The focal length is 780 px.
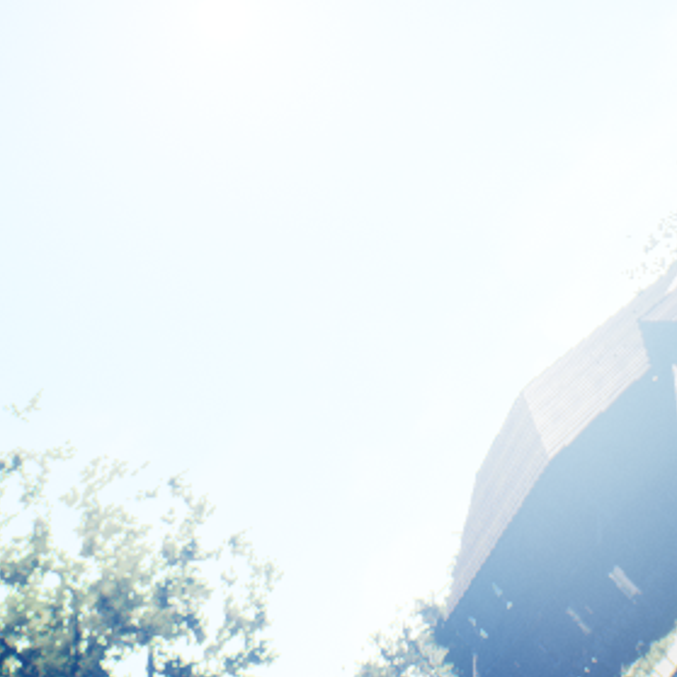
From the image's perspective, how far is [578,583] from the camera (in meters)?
37.9

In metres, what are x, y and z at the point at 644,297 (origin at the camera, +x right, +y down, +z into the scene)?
(19.42, -2.57, 46.93)

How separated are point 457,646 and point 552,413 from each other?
24825 millimetres

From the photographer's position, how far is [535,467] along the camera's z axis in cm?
3678

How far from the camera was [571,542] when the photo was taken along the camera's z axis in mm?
35951

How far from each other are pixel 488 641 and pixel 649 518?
56.3 ft

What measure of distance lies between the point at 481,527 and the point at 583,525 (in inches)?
464

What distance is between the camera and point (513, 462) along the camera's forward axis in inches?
1632

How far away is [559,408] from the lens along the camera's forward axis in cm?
3852

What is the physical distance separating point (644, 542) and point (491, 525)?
11411 millimetres

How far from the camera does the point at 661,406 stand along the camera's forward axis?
3701 centimetres

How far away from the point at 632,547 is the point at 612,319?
1677cm

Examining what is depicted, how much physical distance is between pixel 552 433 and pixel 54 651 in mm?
20691

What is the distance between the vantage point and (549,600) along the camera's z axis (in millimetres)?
37873

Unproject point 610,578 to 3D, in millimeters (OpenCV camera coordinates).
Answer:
(12292, 10288, 35598)

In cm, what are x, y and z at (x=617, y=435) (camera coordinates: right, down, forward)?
(1310, 434, 3588)

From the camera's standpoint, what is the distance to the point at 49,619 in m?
35.6

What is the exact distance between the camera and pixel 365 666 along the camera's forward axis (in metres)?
56.1
